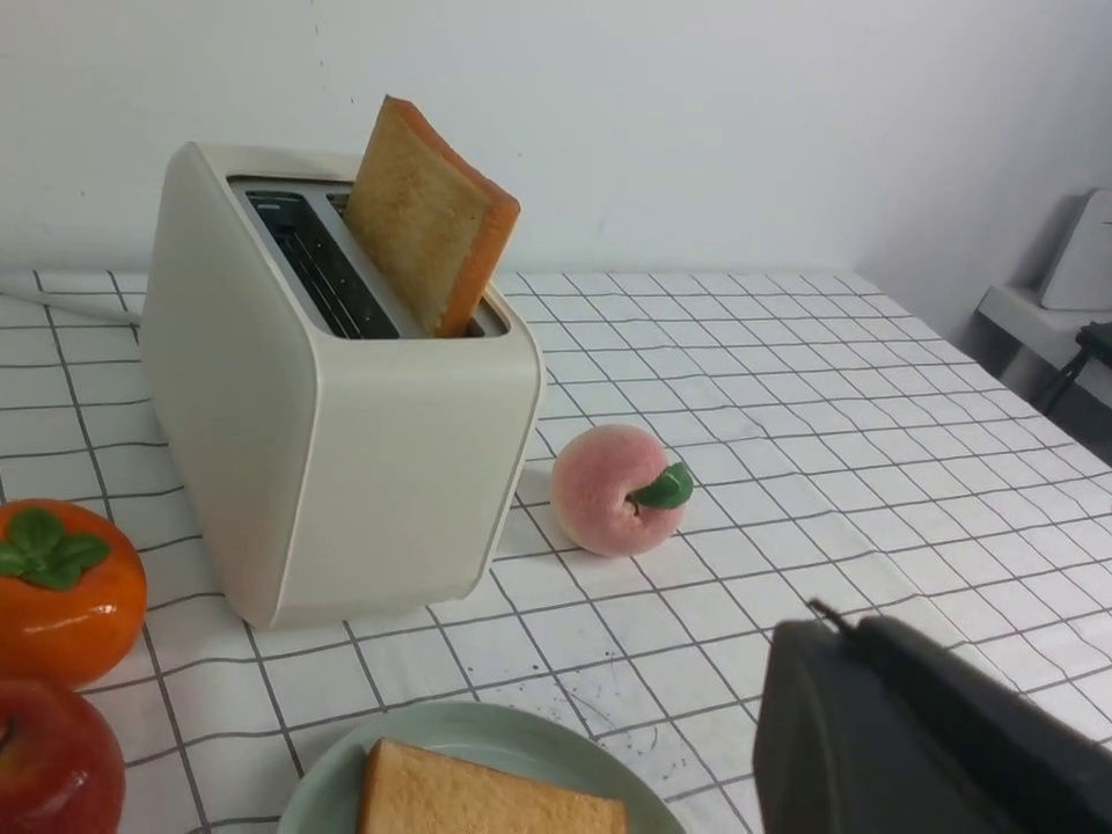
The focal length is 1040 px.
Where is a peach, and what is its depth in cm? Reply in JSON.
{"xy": [617, 494], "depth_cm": 57.1}
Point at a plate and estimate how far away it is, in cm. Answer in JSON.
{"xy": [499, 737], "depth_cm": 46.5}
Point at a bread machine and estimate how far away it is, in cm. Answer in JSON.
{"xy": [345, 421], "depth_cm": 40.8}
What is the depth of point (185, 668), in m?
0.462
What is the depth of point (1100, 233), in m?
1.207
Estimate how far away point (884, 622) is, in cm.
11.2
